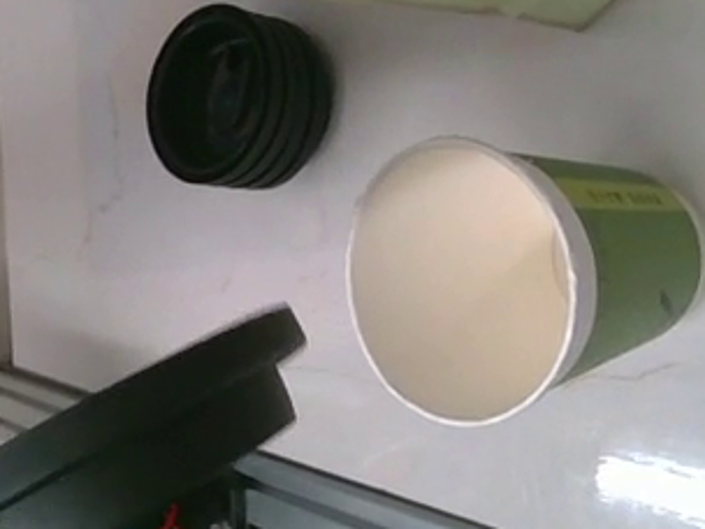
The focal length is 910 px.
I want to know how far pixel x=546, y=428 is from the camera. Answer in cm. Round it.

About 39 cm

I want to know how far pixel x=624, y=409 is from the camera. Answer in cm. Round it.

About 37 cm

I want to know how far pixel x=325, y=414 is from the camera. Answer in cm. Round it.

About 49 cm

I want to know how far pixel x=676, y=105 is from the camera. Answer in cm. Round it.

About 34 cm

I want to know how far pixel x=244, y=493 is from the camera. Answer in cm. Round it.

About 55 cm

